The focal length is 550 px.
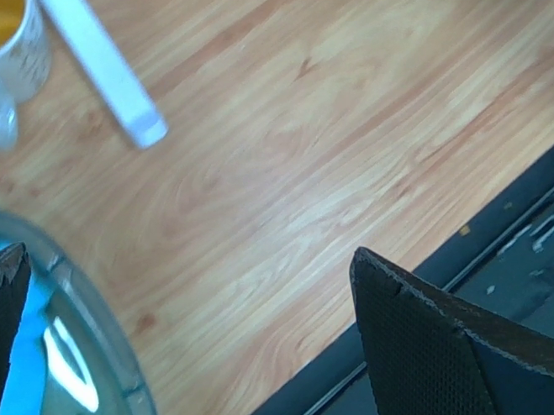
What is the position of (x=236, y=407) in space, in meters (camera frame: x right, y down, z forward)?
(-0.035, 0.167, 0.461)

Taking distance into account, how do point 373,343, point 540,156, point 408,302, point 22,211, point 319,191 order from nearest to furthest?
point 408,302 → point 373,343 → point 22,211 → point 319,191 → point 540,156

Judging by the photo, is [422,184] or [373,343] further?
[422,184]

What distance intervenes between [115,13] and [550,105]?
0.422 m

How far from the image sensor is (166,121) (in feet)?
1.505

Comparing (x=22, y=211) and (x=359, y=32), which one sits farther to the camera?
(x=359, y=32)

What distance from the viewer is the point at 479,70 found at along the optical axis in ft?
1.796

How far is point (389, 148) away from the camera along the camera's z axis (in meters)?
0.516

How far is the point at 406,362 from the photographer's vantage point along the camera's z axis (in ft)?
0.376

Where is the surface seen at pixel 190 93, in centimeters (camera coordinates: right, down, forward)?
(-7.6, -9.9, 46.6)

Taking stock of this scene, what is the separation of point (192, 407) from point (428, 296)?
38.5cm

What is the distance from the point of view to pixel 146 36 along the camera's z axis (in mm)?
458

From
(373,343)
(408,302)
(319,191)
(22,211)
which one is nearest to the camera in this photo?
(408,302)

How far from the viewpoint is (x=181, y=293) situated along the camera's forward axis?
0.454 meters

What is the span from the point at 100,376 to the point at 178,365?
2.73 inches

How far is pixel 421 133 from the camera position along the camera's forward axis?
1.725ft

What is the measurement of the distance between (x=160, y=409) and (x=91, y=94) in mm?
268

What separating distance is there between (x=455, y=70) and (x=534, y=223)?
163 millimetres

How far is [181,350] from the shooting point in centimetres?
45.1

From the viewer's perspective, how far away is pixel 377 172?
1.675 ft

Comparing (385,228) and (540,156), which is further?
(540,156)

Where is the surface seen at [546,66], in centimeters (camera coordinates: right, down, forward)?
(25.9, -13.8, 56.9)

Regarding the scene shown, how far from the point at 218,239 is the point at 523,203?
298mm
